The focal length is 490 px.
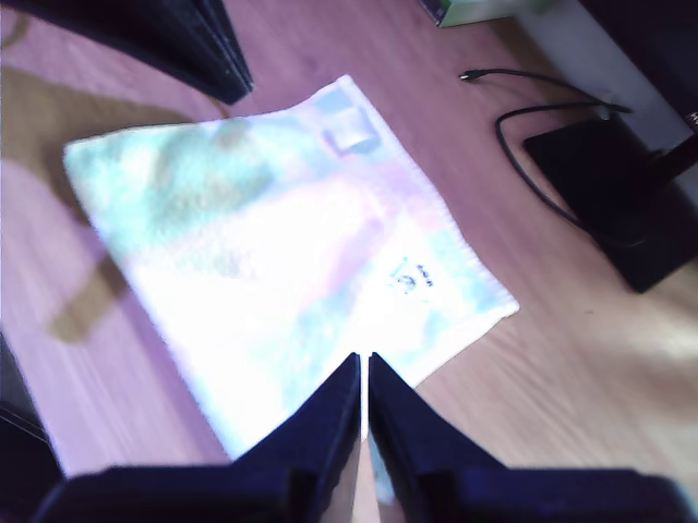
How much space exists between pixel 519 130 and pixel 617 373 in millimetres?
255

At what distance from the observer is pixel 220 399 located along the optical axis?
0.27 metres

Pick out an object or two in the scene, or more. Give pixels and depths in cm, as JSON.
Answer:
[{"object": "towel", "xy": [274, 241], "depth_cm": 33.0}]

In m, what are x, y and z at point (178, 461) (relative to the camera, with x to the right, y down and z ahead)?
(-0.088, 0.098, 0.246)

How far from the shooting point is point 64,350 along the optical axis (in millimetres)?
251

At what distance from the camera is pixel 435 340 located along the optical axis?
0.34m

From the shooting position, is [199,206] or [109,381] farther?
[199,206]

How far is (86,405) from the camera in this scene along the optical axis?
24.3cm

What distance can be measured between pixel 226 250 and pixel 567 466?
0.877 ft

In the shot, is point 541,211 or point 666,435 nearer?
point 666,435

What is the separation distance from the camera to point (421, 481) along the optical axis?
70 millimetres

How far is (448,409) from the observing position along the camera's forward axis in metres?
0.32

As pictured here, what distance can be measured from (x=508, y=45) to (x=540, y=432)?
1.474 ft

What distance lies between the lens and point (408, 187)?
392 mm

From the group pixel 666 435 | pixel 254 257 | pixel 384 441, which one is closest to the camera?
pixel 384 441

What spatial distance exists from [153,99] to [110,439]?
231 millimetres

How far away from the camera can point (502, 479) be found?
55 millimetres

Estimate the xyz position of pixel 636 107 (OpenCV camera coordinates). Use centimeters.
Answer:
(31.1, -17.4, 55.0)
